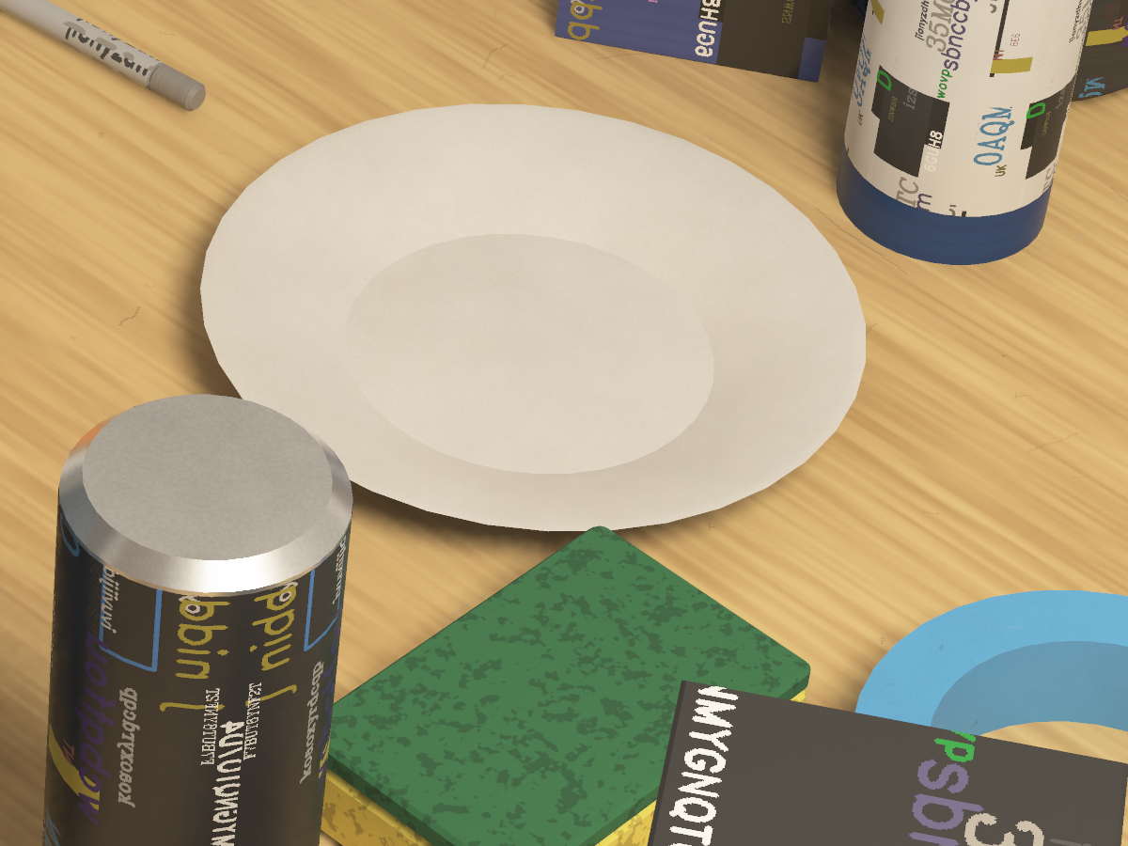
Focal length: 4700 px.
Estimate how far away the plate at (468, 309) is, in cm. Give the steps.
True span ≈ 15.3 cm
Edge pixels: (201, 280), (865, 354)
Apparent span = √((865 − 201)² + (354 − 280)²) = 668 px
Distance from the camera = focal length × true span / apparent span = 4700 × 15.3 / 668 = 107.6 cm
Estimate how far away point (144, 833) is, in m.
0.868
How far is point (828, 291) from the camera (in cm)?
109.3
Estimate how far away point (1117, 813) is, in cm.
70.7
